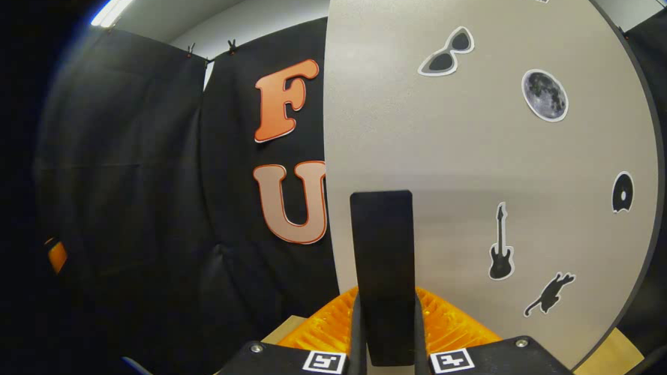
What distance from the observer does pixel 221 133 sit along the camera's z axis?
90.7cm

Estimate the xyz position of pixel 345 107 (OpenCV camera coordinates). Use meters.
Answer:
(0.007, -0.063, 0.160)

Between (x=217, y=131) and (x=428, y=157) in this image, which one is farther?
(x=217, y=131)

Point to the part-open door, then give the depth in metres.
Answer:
(488, 152), 0.131 metres

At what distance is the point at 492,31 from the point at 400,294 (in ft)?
0.74

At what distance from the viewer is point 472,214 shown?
137 mm

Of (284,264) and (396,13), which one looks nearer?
(396,13)

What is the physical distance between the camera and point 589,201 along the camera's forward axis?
4.00 inches

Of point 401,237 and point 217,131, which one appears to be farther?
point 217,131

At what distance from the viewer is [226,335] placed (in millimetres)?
765

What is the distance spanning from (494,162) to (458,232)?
0.06 meters

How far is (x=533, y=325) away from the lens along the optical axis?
0.393ft

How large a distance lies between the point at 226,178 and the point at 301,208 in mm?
378

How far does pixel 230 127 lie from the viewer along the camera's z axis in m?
0.90

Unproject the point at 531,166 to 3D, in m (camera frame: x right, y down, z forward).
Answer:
(0.133, -0.015, 0.121)

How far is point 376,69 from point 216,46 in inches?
52.15

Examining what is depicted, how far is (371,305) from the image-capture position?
4.85 inches

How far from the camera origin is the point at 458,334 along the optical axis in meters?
0.07
